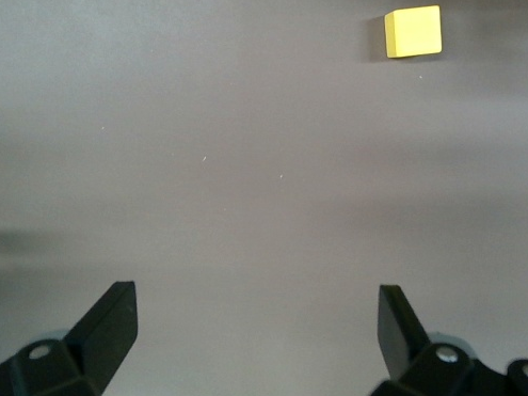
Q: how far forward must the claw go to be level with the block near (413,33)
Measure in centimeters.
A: Roughly 29.7cm.
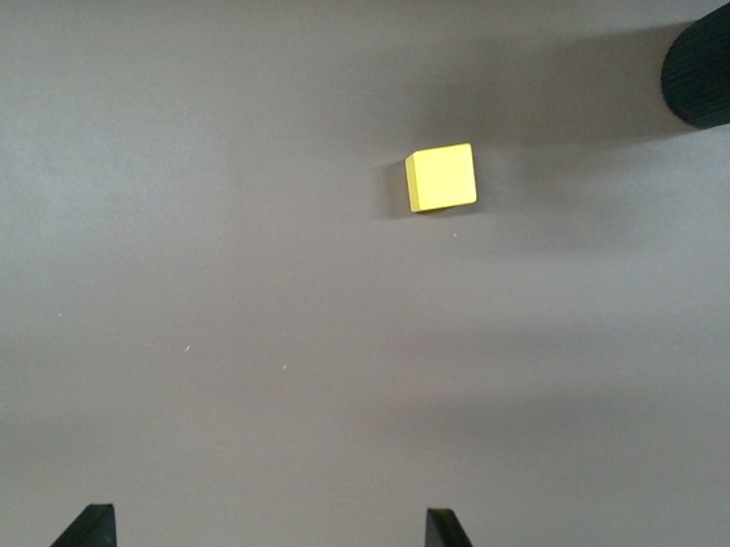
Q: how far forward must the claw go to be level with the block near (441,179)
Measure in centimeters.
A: Roughly 30.6cm.
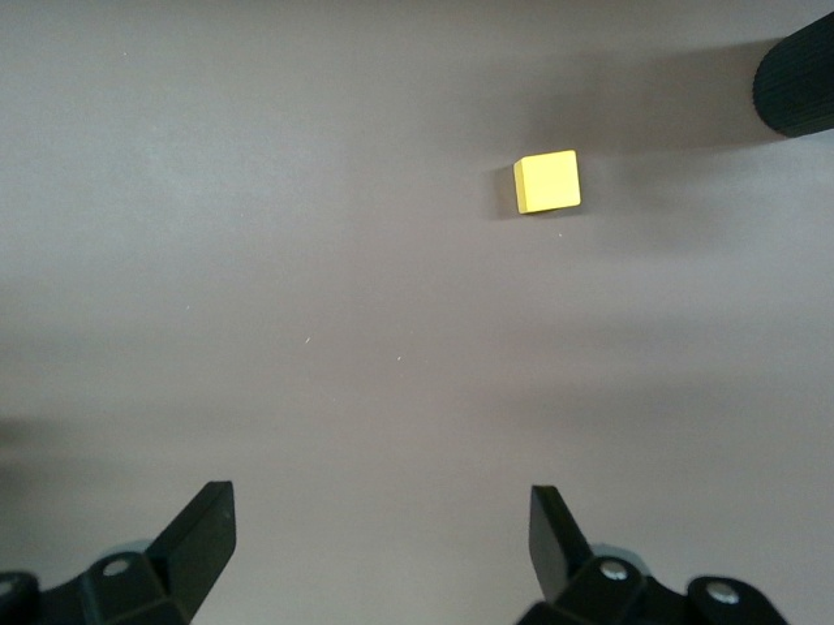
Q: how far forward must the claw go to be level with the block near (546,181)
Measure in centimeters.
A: Roughly 31.4cm.
